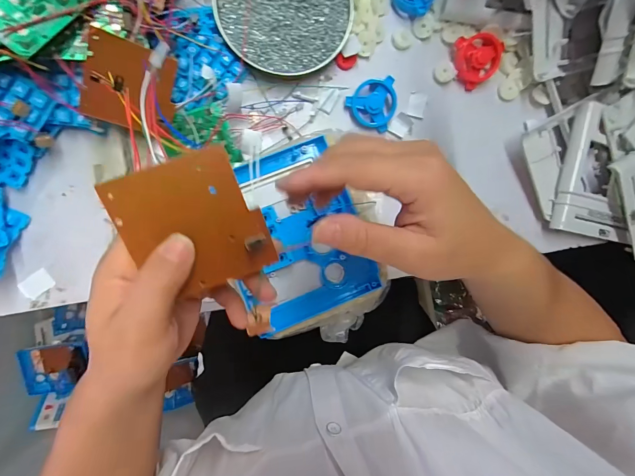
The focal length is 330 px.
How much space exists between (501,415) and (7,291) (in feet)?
1.520

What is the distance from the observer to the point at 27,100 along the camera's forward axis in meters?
0.282

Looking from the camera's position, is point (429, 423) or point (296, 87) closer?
point (429, 423)

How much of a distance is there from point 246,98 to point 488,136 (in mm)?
283

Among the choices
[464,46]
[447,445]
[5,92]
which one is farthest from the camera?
[464,46]

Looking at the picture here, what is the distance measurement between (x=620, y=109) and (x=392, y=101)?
10.19 inches

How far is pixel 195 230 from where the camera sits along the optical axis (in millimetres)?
181

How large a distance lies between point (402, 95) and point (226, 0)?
0.210m

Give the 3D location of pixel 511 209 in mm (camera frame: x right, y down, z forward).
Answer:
(231, -33, 389)

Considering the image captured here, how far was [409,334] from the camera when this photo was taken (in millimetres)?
439

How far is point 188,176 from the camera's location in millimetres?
171

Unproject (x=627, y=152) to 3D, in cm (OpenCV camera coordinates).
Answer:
(34.6, -9.5, 36.5)

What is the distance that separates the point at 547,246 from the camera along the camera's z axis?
39.2cm

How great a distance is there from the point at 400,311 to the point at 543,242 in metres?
0.193

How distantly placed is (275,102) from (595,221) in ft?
1.273

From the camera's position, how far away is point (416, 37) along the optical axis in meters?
0.372

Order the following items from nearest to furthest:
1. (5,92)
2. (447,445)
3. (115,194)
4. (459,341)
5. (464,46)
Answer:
(115,194), (447,445), (5,92), (464,46), (459,341)

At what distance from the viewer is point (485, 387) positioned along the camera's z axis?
269 mm

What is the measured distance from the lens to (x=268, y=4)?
1.118ft

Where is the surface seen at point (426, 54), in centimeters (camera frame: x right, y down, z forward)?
(12.4, -20.8, 37.1)

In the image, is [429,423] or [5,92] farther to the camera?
[5,92]

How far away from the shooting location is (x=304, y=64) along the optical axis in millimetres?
351

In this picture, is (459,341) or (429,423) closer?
(429,423)
